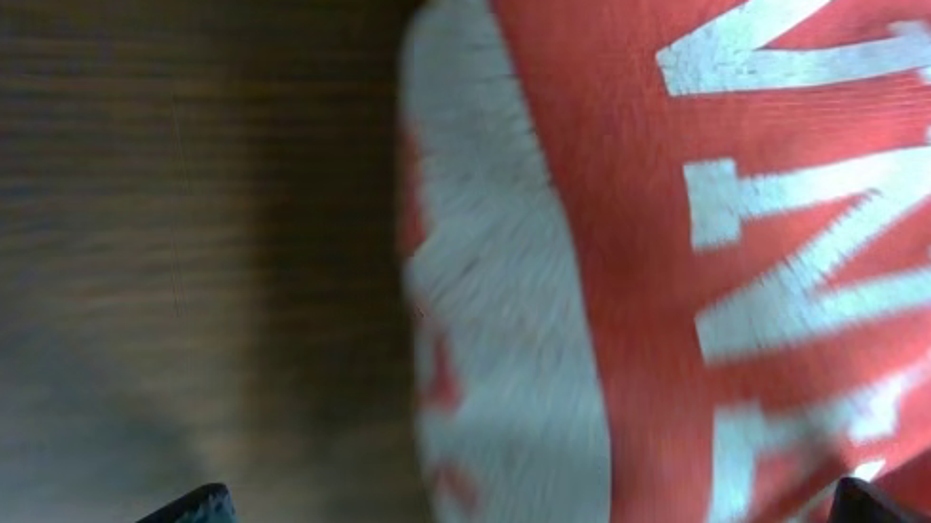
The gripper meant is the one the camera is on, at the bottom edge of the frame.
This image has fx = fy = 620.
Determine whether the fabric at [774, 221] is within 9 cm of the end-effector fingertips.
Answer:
yep
